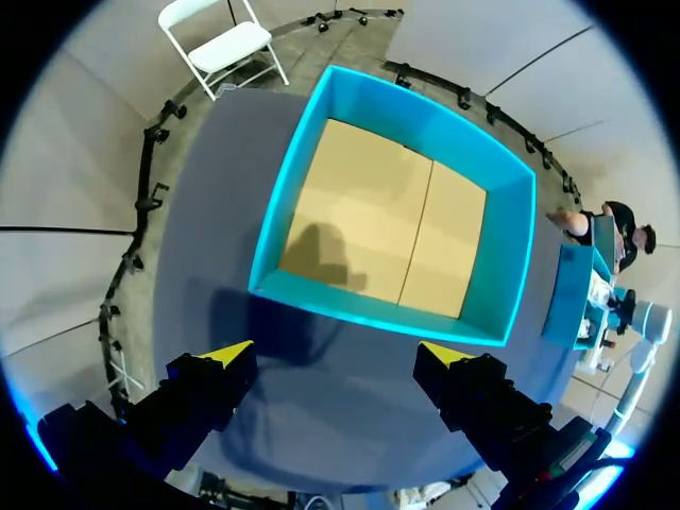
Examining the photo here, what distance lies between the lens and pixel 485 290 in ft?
1.14

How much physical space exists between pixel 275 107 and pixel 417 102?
0.26 meters

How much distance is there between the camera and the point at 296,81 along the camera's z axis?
42.29 inches

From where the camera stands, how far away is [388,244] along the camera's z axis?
0.37 meters

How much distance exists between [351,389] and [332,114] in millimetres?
507

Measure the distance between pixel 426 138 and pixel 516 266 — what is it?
10.10 inches

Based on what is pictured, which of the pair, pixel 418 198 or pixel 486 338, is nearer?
pixel 486 338

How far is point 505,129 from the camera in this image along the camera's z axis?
1251 mm

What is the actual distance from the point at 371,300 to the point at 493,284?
22.4 centimetres

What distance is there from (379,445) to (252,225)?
567mm

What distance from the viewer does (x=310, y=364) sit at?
0.37 m

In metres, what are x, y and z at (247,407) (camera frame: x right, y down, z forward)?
(-0.187, 0.303, 0.362)

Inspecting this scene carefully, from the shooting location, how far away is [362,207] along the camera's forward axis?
0.36 meters

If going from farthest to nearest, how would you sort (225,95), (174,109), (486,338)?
(174,109) > (225,95) > (486,338)

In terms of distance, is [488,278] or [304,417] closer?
[488,278]

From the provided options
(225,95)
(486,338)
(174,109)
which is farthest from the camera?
(174,109)

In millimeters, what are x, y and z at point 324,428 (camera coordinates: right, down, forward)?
(-29, 362, 383)

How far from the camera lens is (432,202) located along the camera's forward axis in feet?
1.23

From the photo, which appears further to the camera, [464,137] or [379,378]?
[379,378]

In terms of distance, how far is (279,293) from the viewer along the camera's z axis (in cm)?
22.4

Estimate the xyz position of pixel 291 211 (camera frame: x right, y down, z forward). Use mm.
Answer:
(-69, -72, 325)

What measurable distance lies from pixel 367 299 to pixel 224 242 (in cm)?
25.1

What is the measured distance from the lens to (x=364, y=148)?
1.162 ft
